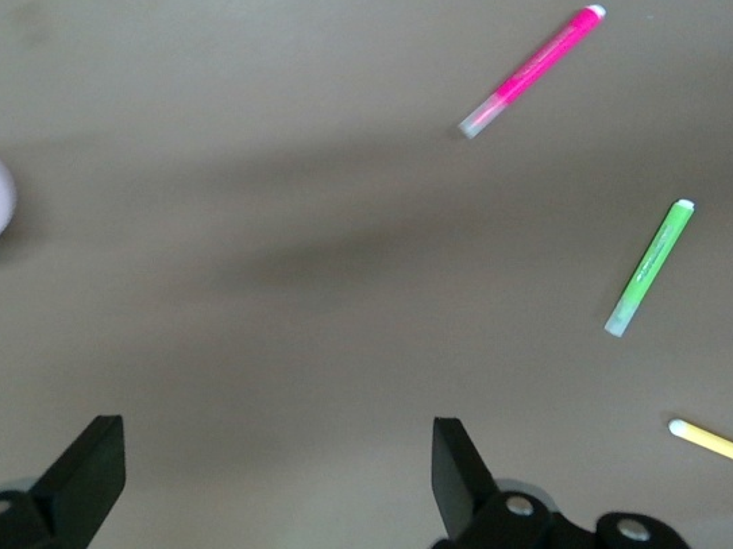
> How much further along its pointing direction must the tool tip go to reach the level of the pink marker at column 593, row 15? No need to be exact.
Looks like 25 cm.
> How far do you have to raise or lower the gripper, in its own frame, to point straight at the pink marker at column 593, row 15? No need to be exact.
Move the gripper 20 cm up.
